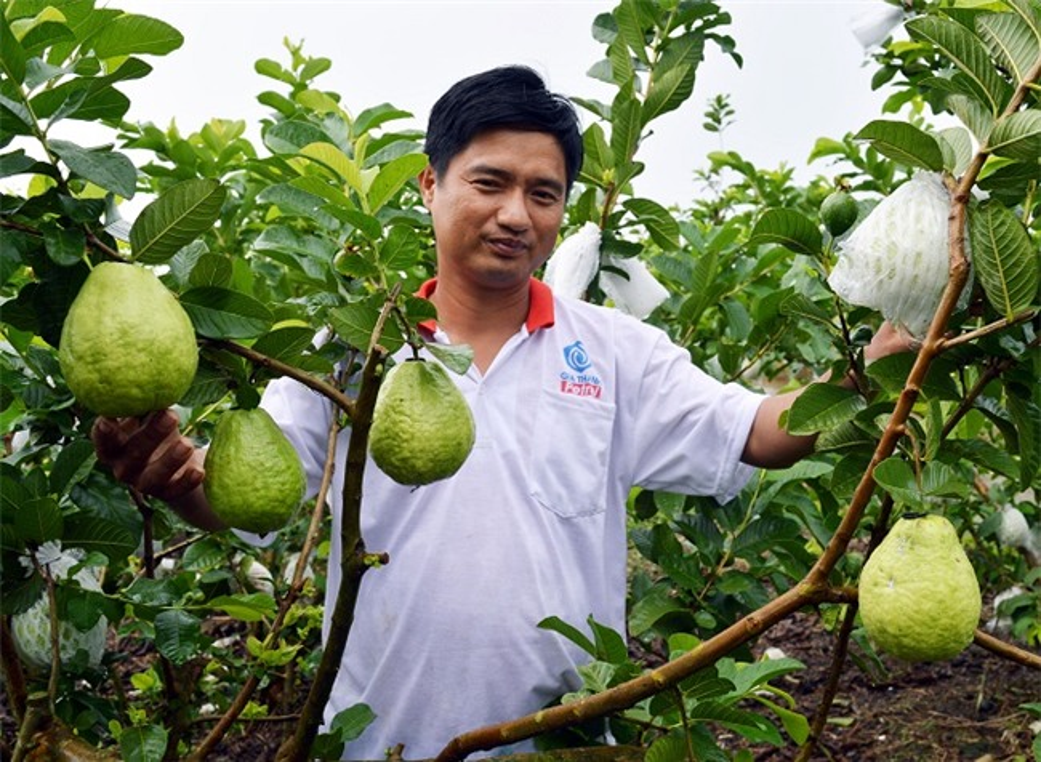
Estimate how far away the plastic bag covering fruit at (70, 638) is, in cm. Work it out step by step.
Endpoints: (49, 542), (49, 666)
Real size ≈ 16.8 cm
Size in pixels = 666 - 542 = 124 px
Focal length ≈ 1130 px
Depth = focal length · real size / size in pixels = 1130 · 16.8 / 124 = 153.1 cm
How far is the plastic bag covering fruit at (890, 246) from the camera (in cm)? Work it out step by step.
Endpoints: (937, 174), (863, 307)
Real size ≈ 14.3 cm
Size in pixels = √((937 - 863)² + (307 - 174)²) = 152 px
Depth = focal length · real size / size in pixels = 1130 · 14.3 / 152 = 106.3 cm
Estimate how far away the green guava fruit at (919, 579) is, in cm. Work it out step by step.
Endpoints: (920, 516), (919, 661)
Real size ≈ 11.3 cm
Size in pixels = √((920 - 919)² + (661 - 516)²) = 145 px
Depth = focal length · real size / size in pixels = 1130 · 11.3 / 145 = 88.1 cm
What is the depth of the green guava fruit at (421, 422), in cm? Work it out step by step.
Endpoints: (416, 358), (416, 487)
Real size ≈ 10.9 cm
Size in pixels = 487 - 358 = 129 px
Depth = focal length · real size / size in pixels = 1130 · 10.9 / 129 = 95.5 cm
